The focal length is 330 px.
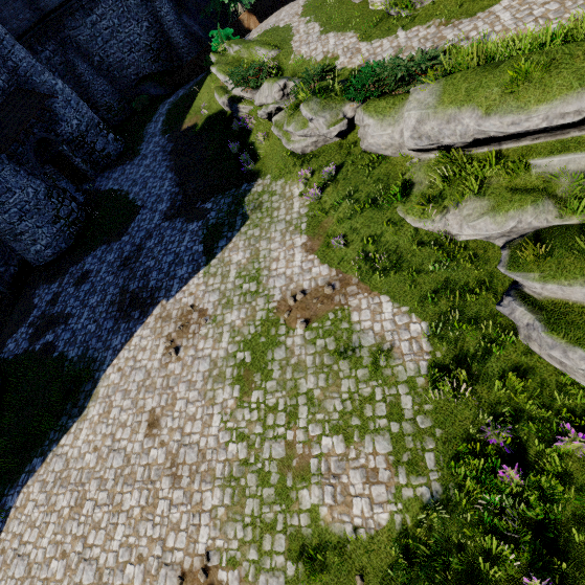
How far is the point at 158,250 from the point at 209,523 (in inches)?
462

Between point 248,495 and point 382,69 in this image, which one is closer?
point 248,495

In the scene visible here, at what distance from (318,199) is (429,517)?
1066cm

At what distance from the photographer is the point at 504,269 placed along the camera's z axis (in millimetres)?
8375

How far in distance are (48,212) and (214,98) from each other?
1288 cm

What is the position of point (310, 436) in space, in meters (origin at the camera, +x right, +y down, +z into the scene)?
(0.46, 3.82, 9.06)

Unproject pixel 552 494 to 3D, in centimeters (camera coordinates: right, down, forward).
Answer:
(488, 379, 658)

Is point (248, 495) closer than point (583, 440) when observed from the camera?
No

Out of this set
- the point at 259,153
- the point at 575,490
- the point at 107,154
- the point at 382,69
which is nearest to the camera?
the point at 575,490

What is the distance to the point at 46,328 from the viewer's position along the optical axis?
1662 centimetres

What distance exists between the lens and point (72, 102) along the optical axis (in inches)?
879

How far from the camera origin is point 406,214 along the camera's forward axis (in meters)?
11.1

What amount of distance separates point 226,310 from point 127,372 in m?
4.49

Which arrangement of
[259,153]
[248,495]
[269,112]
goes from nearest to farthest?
[248,495]
[269,112]
[259,153]

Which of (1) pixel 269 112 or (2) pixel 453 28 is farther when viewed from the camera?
(1) pixel 269 112

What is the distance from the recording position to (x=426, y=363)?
9007mm

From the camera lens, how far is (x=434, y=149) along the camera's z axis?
1036 cm

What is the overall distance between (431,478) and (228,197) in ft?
44.2

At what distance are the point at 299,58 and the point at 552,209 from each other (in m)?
14.1

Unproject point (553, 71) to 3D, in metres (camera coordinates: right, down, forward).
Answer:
(5.91, -5.03, 7.61)

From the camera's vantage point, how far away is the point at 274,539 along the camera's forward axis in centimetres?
815

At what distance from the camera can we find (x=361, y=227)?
11585 millimetres

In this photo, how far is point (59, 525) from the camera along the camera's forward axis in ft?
33.9
